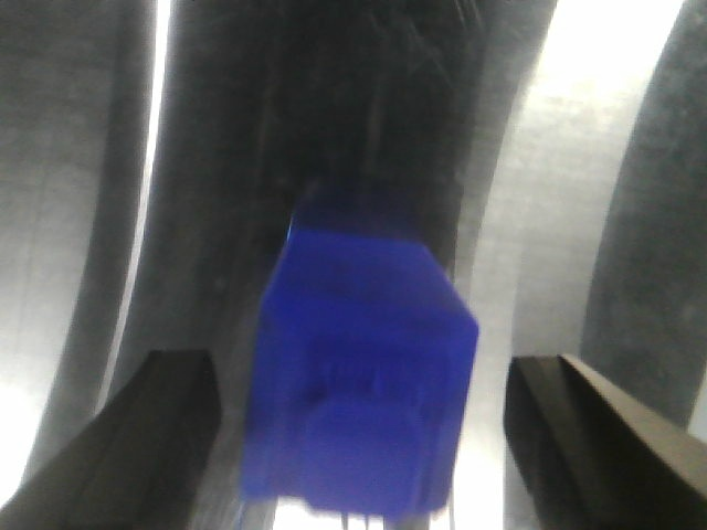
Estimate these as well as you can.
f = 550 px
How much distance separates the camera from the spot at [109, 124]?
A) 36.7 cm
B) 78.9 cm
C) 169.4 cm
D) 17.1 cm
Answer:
D)
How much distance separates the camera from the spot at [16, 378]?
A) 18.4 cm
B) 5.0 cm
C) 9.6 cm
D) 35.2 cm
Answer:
A)
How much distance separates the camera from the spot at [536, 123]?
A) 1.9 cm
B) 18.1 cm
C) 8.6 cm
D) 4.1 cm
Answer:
B)
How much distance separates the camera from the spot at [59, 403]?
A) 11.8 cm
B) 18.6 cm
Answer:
B)
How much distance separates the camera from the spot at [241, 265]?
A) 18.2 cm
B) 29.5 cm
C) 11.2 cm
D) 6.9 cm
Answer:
A)
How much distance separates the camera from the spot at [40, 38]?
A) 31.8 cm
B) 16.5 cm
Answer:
B)
